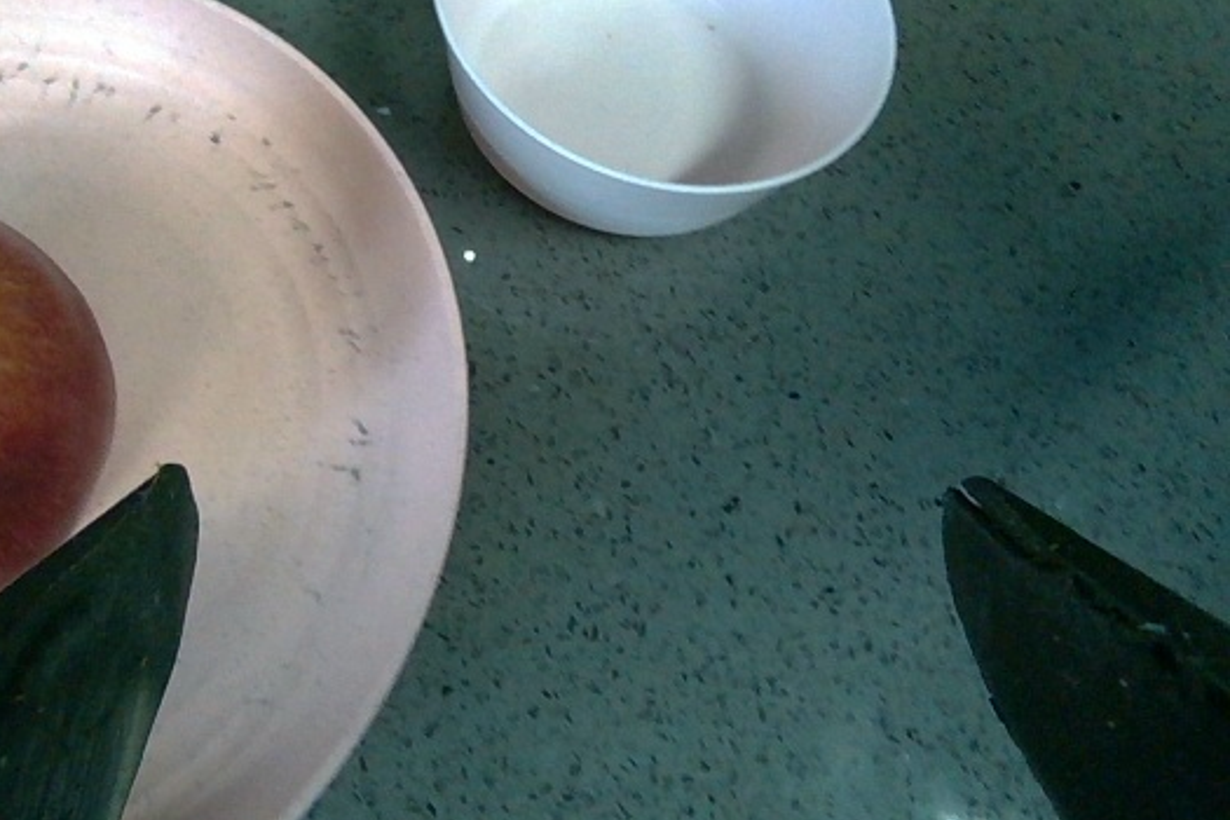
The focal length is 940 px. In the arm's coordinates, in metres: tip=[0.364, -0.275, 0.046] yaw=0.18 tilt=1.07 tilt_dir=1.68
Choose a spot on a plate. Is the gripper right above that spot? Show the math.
Plate: at (242, 235)
Going straight down, the gripper lands at: (435, 684)
Error right in the picture ≈ -0.053 m
Error up in the picture ≈ 0.101 m
Picture right, in the arm's axes = (cos(yaw), sin(yaw)) = (cos(0.18), sin(0.18)) = (0.984, 0.179)
Picture up, in the arm's axes = (-sin(yaw), cos(yaw)) = (-0.179, 0.984)
Move = error right * picture right + error up * picture up = -0.053 * (0.984, 0.179) + 0.101 * (-0.179, 0.984) = (-0.070, 0.090) m
Goal = tip + move = (0.364, -0.275) + (-0.070, 0.090) = (0.294, -0.185) m
Distance to move = sqrt((-0.070)^2 + 0.090^2) = 0.114 m
Lined up (within 0.02 m)? 0.114 >= 0.02, so no
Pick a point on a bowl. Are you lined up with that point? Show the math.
Bowl: at (671, 26)
Going straight down, the gripper lands at: (435, 684)
Error right in the picture ≈ 0.062 m
Error up in the picture ≈ 0.185 m
Picture right, in the arm's axes = (cos(yaw), sin(yaw)) = (cos(0.18), sin(0.18)) = (0.984, 0.179)
Picture up, in the arm's axes = (-sin(yaw), cos(yaw)) = (-0.179, 0.984)
Move = error right * picture right + error up * picture up = 0.062 * (0.984, 0.179) + 0.185 * (-0.179, 0.984) = (0.028, 0.193) m
Goal = tip + move = (0.364, -0.275) + (0.028, 0.193) = (0.392, -0.082) m
Distance to move = sqrt(0.028^2 + 0.193^2) = 0.195 m
Lined up (within 0.02 m)? 0.195 >= 0.02, so no
